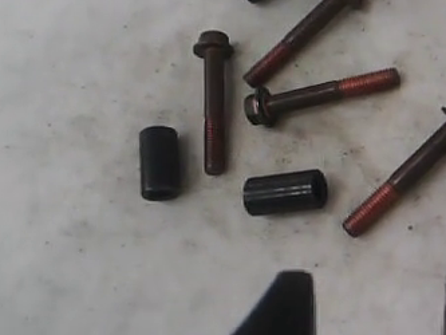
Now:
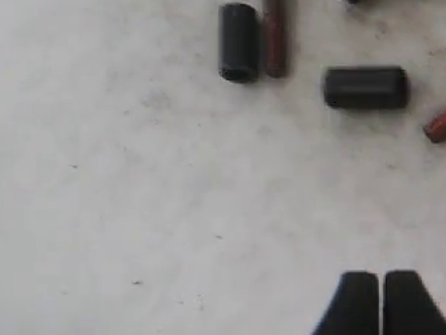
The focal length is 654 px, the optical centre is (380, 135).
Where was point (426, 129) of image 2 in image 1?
[345, 225]
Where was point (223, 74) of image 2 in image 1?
[144, 195]
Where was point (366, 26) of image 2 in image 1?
[281, 133]
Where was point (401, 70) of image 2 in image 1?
[318, 172]
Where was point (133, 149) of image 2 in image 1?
[55, 279]
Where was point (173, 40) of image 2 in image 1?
[94, 166]
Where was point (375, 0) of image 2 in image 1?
[288, 109]
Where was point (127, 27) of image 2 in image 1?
[48, 158]
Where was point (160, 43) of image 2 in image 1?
[81, 170]
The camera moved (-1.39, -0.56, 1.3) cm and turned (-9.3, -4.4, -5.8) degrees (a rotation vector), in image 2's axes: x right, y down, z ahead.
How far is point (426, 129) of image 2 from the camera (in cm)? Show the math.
Match in image 1: (345, 225)
Lens distortion: small
Without the rotation = (345, 225) rotated by (9.3, 4.4, 5.8) degrees = (392, 117)
Parallax in x = 392 - 426 = -34 px
Pixels from centre = 392 - 380 = 12 px
Depth = (focal length * move right - pixels from centre * move ahead) / parallax = (654 * (-1.39) - 12 * 1.3) / (-34) = (-909.06 - 15.6) / (-34) = -924.66 / (-34) = 27.2 cm
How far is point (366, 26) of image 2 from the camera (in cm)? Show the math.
Match in image 1: (281, 133)
Lens distortion: small
Without the rotation = (281, 133) rotated by (9.3, 4.4, 5.8) degrees = (337, 19)
Parallax in x = 337 - 366 = -29 px
Pixels from centre = 337 - 380 = -43 px
Depth = (focal length * move right - pixels from centre * move ahead) / parallax = (654 * (-1.39) - (-43) * 1.3) / (-29) = (-909.06 - (-55.9)) / (-29) = -853.16 / (-29) = 29.4 cm
